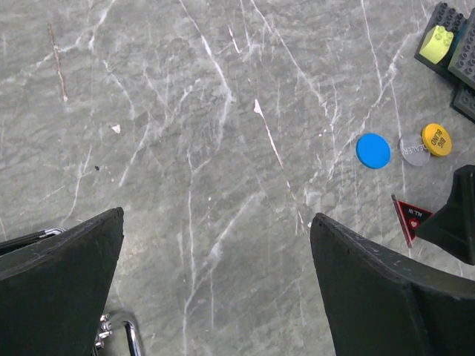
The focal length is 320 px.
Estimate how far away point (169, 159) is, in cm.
37.8
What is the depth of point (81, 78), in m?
0.38
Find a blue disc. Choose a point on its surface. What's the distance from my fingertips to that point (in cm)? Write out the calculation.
Where the fingertips would meet: pixel (216, 217), depth ~ 14.9 cm
Blue disc: pixel (372, 153), depth ~ 43.4 cm
Ahead = object depth - fingertip depth = 43.4 - 14.9 = 28.5 cm
Right of the fingertips ~ 20.1 cm
Down from the fingertips ~ -5.3 cm
Total distance = sqrt(ahead**2 + right**2 + down**2) = sqrt(28.5**2 + 20.1**2 + (-5.3)**2) = 35.3 cm
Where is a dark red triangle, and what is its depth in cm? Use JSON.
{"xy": [412, 215], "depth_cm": 42.6}
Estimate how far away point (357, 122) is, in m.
0.45
